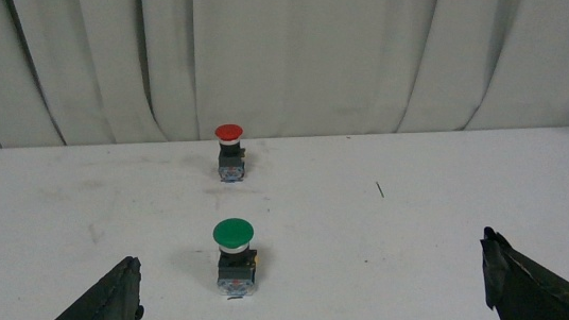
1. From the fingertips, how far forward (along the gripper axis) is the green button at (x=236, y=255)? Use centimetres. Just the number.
22.3
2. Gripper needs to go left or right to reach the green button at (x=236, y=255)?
left
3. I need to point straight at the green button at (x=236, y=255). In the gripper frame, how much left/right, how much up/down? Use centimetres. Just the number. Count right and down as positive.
[-3.3, 20.2]
